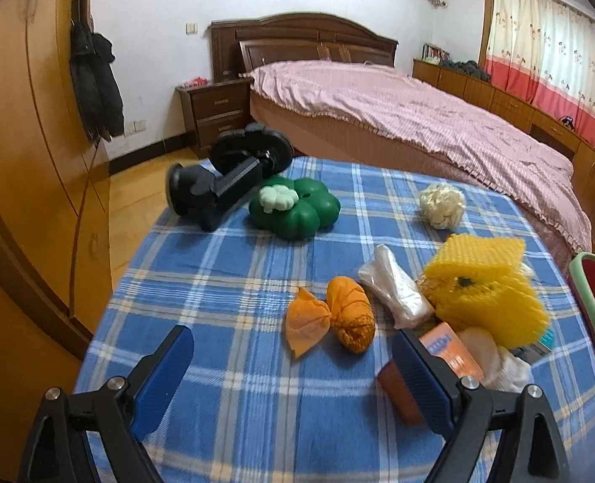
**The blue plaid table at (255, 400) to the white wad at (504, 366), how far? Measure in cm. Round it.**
17 cm

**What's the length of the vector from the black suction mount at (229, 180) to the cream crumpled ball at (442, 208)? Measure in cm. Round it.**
23 cm

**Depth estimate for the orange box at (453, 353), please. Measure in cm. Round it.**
13 cm

